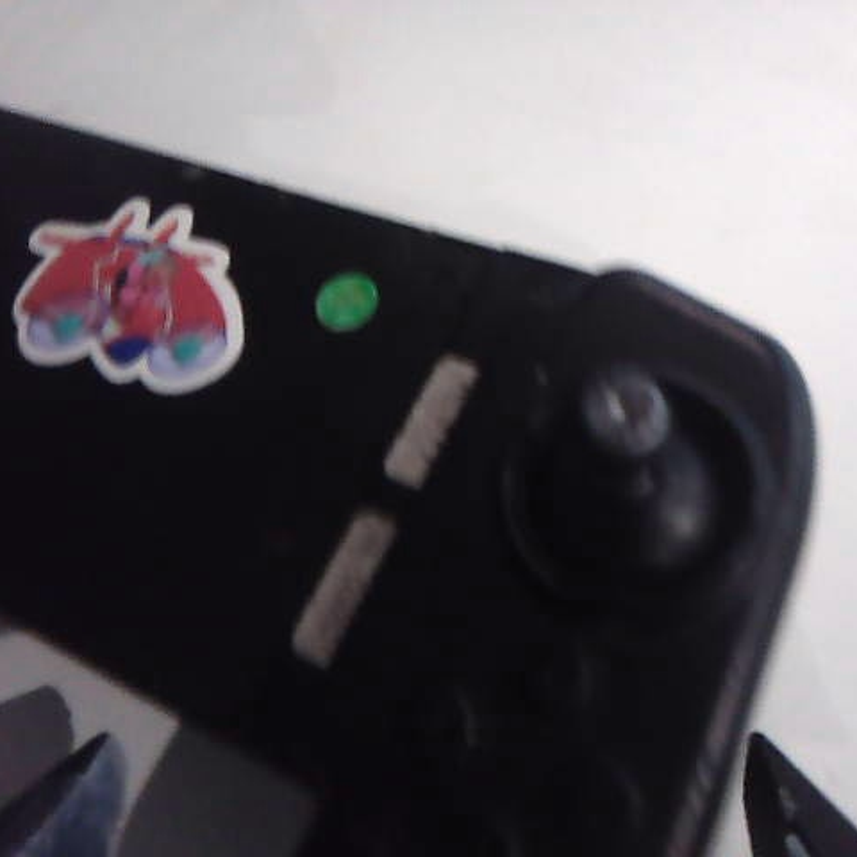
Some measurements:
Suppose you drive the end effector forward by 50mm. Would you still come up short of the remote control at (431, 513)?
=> no
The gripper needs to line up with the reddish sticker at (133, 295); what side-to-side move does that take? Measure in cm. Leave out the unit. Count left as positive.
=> +5.3
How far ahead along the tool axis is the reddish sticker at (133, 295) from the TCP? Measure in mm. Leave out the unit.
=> 61
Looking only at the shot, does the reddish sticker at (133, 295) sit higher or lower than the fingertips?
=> higher
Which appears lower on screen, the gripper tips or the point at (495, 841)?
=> the point at (495, 841)
